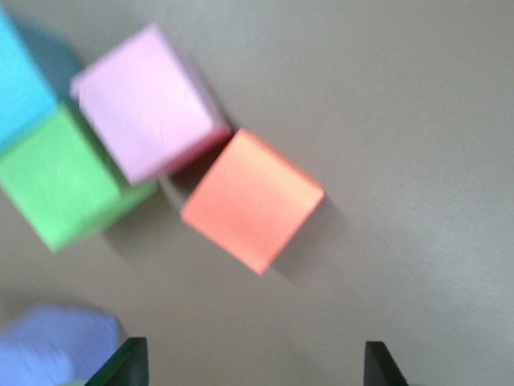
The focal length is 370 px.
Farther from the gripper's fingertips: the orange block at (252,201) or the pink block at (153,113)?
pink block
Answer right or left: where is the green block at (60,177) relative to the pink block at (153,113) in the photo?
left
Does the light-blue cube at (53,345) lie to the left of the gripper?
Yes
